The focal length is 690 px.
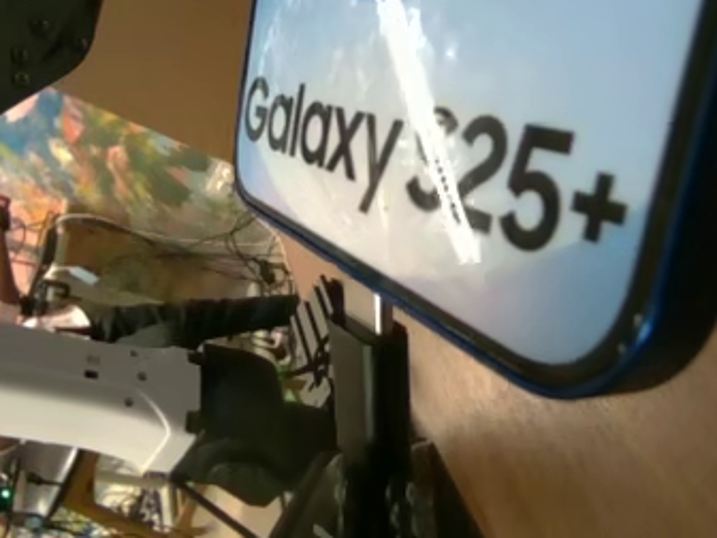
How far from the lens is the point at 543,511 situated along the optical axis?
40.2 centimetres

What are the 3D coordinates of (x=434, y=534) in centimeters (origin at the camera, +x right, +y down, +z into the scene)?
(0.8, 2.6, 7.0)

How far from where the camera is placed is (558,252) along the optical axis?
0.162 ft

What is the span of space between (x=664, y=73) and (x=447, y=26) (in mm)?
24

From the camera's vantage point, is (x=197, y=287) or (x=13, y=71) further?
(x=197, y=287)

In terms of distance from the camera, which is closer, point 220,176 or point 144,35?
point 144,35

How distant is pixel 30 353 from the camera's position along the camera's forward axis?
0.399 m

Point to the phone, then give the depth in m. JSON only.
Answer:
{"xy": [519, 45], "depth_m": 0.053}

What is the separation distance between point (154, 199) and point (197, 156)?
0.248m

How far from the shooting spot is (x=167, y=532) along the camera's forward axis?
2300mm

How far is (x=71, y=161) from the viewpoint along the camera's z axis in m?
2.622

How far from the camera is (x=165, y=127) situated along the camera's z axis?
2.958ft

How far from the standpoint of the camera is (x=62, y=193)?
2.677 meters

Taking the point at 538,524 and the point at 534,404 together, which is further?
the point at 534,404

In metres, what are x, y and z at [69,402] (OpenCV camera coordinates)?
(-0.163, 0.075, 0.395)

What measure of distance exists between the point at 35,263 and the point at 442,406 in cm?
222.0

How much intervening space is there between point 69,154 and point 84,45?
2.599m

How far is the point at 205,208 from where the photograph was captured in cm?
278.9
